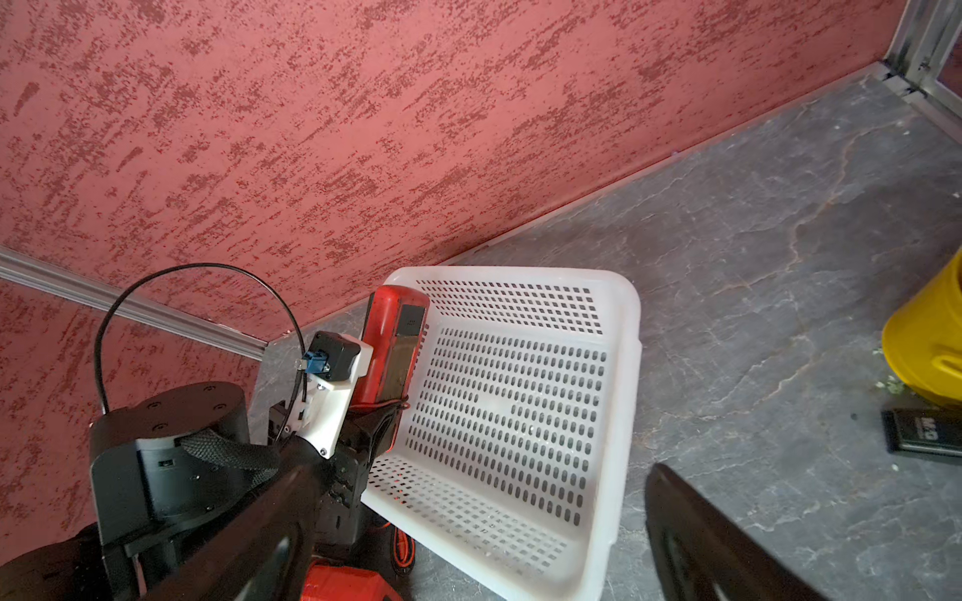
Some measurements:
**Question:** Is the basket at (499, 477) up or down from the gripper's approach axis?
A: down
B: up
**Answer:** A: down

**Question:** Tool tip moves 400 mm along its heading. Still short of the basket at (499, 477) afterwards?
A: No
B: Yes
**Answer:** A: No

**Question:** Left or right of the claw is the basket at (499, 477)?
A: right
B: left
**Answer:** A: right

